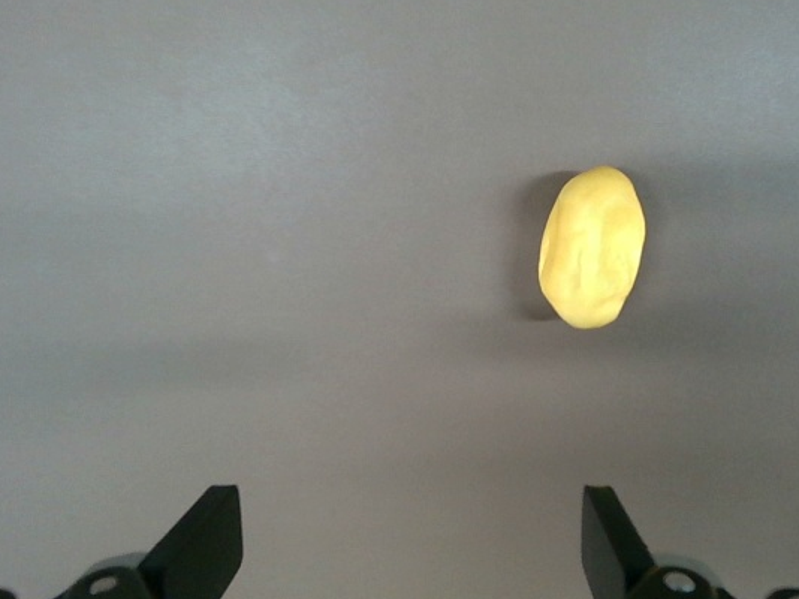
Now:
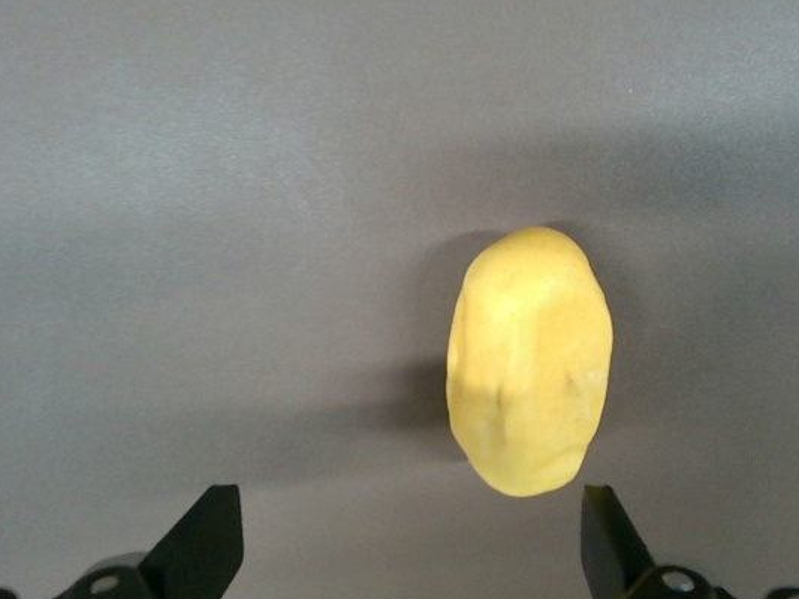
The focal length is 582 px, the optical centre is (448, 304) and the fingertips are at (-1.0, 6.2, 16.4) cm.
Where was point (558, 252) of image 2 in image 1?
[618, 180]
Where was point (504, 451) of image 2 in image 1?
[577, 295]
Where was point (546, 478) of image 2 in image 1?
[599, 315]
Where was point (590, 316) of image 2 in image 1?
[633, 218]
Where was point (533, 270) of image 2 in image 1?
[603, 188]
